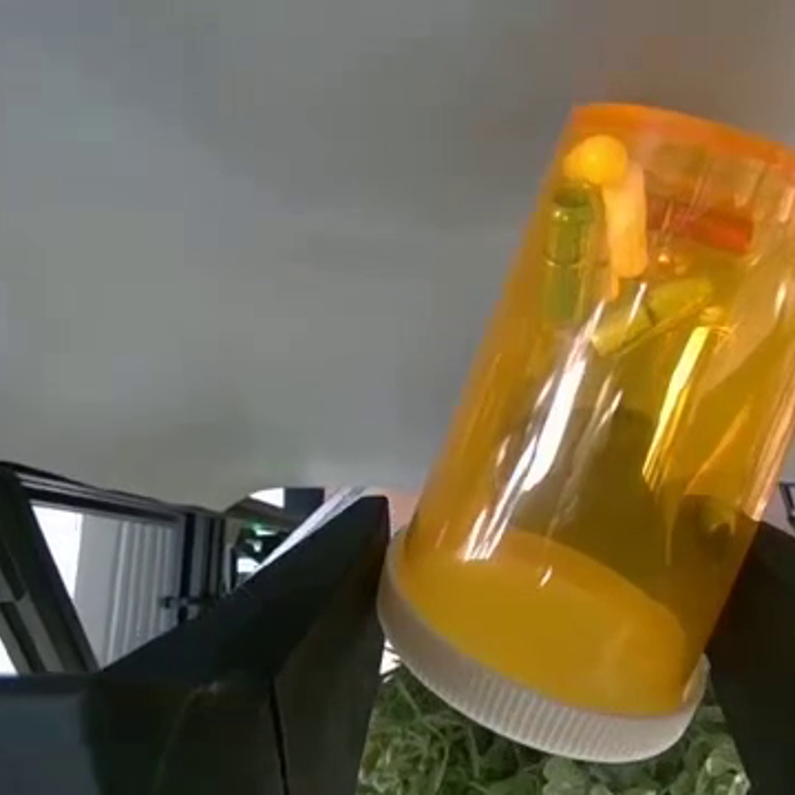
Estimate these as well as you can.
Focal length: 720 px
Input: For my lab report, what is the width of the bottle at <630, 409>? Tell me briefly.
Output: A gripper closing on the bottle at <630, 409> needs an opening of about 3.7 cm.
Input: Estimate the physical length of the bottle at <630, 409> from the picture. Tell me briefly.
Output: Judging from the image, the bottle at <630, 409> is about 6.8 cm long.
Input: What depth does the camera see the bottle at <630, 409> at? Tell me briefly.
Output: The distance from the camera to the bottle at <630, 409> is 7.6 cm.
